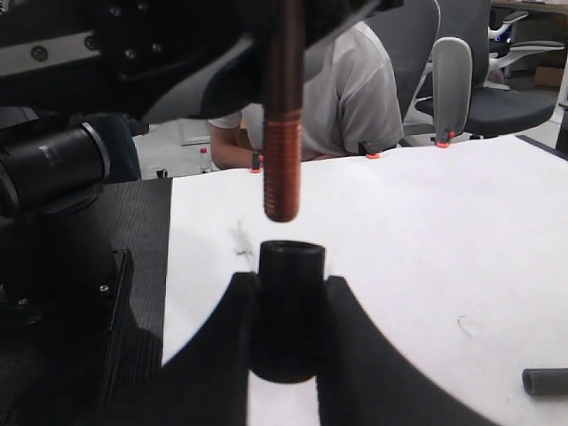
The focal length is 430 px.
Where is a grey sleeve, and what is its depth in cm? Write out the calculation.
Location: (543, 382)
Edge pixels: (544, 368), (545, 396)
Size in pixels = √((545 - 544)² + (396 - 368)²) = 28 px
Physical size ≈ 1.9 cm
Distance = focal length · physical size / size in pixels = 430 · 1.9 / 28 = 29.2 cm
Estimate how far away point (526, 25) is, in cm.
332.2
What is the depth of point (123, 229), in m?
0.553
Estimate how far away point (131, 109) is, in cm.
13.7
